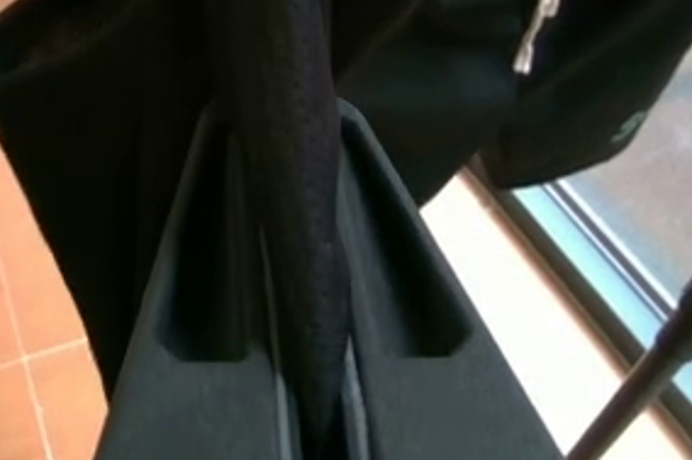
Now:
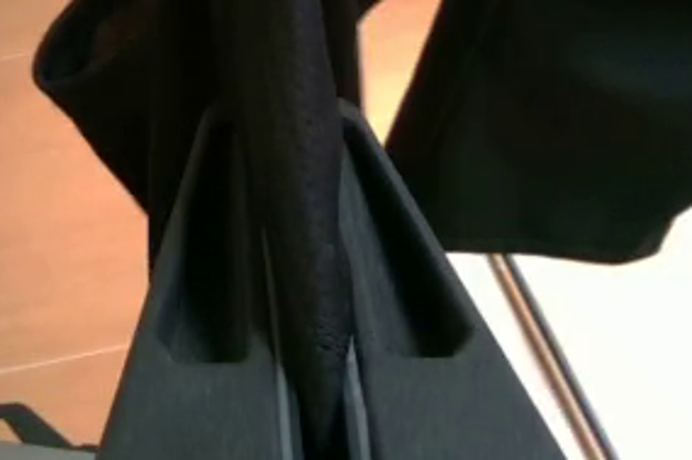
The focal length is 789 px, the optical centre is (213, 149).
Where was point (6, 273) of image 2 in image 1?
out of view
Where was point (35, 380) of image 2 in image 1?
out of view
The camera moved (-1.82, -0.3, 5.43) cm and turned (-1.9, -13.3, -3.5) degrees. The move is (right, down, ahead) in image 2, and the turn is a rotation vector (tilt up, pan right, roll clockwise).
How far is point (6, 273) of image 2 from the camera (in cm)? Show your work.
In image 1: out of view, so can't triangulate
Estimated depth: about 135.9 cm
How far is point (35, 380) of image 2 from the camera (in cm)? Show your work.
In image 1: out of view, so can't triangulate
Estimated depth: about 121.7 cm
